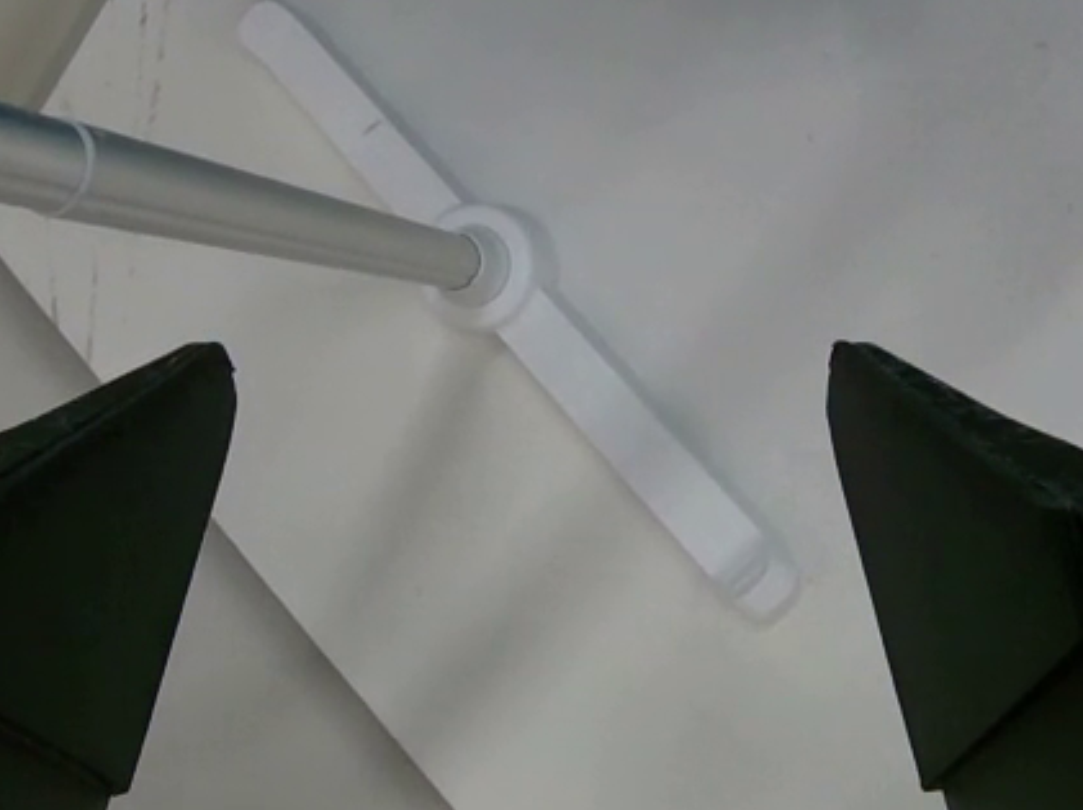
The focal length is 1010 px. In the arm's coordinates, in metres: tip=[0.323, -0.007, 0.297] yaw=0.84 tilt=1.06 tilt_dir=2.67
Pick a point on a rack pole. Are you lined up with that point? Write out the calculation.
Rack pole: pixel (65, 168)
Going straight down, the gripper lands at: (832, 368)
Error right in the image ≈ -0.121 m
Error up in the image ≈ 0.043 m
Image right, in the arm's axes = (cos(yaw), sin(yaw)) = (cos(0.84), sin(0.84)) = (0.667, 0.745)
Image up, in the arm's axes = (-sin(yaw), cos(yaw)) = (-0.745, 0.667)
Move = error right × image right + error up × image up = -0.121 × (0.667, 0.745) + 0.043 × (-0.745, 0.667) = (-0.113, -0.061) m
New position = tip + move = (0.323, -0.007) + (-0.113, -0.061) = (0.210, -0.068) m
Length of the move = √((-0.113)² + (-0.061)²) = 0.128 m
Lined up (within 0.02 m)? 0.128 ≥ 0.02, so no
